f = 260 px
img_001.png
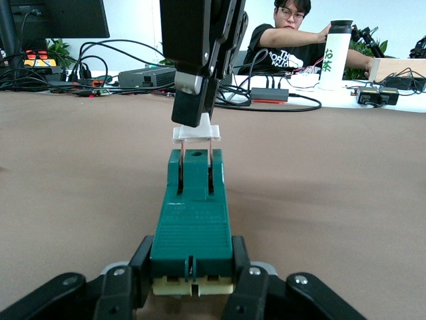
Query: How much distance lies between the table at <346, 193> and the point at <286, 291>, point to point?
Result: 17.3 cm
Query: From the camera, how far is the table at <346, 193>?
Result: 24.9 cm
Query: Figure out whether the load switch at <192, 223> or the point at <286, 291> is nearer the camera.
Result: the point at <286, 291>
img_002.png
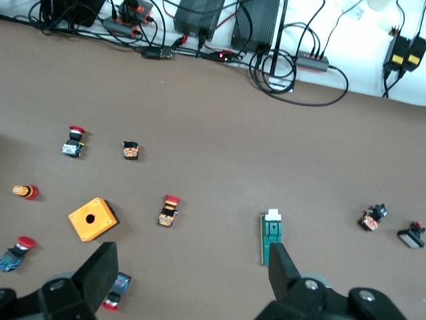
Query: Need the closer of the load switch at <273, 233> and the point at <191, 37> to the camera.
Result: the load switch at <273, 233>
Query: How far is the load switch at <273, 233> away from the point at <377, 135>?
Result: 43.1 cm
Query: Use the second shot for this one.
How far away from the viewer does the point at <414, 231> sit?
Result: 65.2 cm
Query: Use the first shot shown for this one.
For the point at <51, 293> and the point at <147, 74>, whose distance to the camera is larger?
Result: the point at <147, 74>
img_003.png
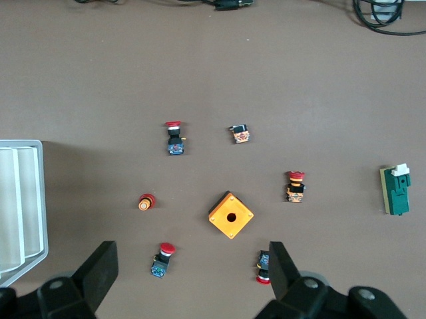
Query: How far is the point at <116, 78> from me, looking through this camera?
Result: 61.1 cm
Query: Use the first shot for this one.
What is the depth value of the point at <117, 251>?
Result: 17.7 cm
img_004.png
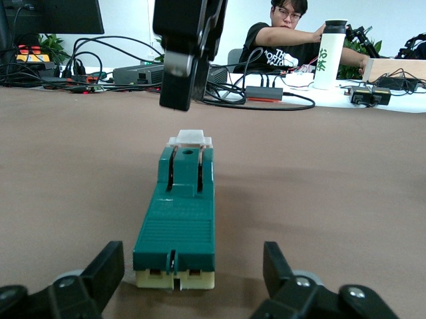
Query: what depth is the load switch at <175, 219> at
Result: 16.1 cm
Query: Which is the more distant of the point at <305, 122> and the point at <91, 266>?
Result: the point at <305, 122>
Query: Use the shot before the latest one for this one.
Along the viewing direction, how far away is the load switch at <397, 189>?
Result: 63.8 cm
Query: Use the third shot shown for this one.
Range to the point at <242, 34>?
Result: 62.2 cm
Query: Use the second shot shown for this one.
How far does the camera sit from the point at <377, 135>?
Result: 74.3 cm
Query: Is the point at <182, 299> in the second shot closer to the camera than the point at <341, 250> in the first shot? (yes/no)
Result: no
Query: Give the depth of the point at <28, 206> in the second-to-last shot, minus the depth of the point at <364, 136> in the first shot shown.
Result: 18.0 cm
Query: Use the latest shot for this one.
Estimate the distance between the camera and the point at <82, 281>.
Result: 10.9 cm
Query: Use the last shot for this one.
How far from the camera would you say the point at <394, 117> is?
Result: 52.3 cm
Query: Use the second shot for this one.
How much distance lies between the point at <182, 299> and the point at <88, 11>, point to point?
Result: 87.5 cm
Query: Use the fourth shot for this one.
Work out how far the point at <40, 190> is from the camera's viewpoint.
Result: 24.1 cm
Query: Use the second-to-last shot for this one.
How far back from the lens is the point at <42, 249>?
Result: 61.9 cm
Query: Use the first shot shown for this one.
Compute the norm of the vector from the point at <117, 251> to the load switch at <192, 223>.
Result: 6.2 cm
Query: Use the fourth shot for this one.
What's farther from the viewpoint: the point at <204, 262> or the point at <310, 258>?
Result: the point at <310, 258>
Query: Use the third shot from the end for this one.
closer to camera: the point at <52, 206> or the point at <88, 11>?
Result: the point at <52, 206>
